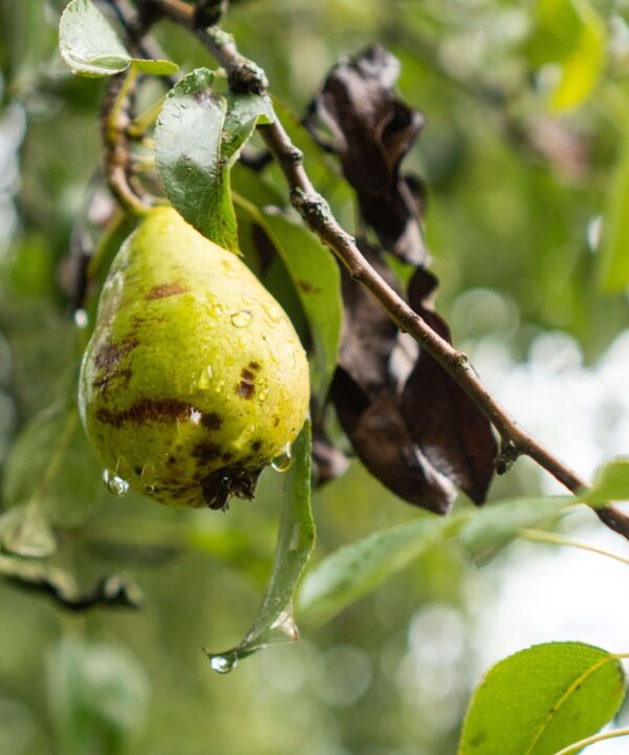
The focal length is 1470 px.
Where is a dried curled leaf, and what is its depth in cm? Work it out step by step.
Position in the image: (373, 145)
Edges: (350, 59), (407, 260)
Size in pixels = sqrt((407 - 350)**2 + (260 - 59)**2) = 209 px
True size ~ 6.3 cm
Depth = focal length * true size / size in pixels = 1470 * 6.3 / 209 = 44.3 cm
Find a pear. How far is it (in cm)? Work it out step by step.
Position in the image: (190, 370)
Edges: (167, 207), (207, 504)
Size in pixels = sqrt((207 - 167)**2 + (504 - 207)**2) = 300 px
True size ~ 7.3 cm
Depth = focal length * true size / size in pixels = 1470 * 7.3 / 300 = 35.8 cm
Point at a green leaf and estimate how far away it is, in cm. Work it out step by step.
Position in the image: (283, 563)
Edges: (226, 672), (308, 421)
Size in pixels = sqrt((308 - 226)**2 + (672 - 421)**2) = 264 px
True size ~ 6.8 cm
Depth = focal length * true size / size in pixels = 1470 * 6.8 / 264 = 37.9 cm
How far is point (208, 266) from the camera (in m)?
0.375
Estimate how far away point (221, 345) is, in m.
0.350
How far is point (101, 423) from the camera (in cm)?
35.6
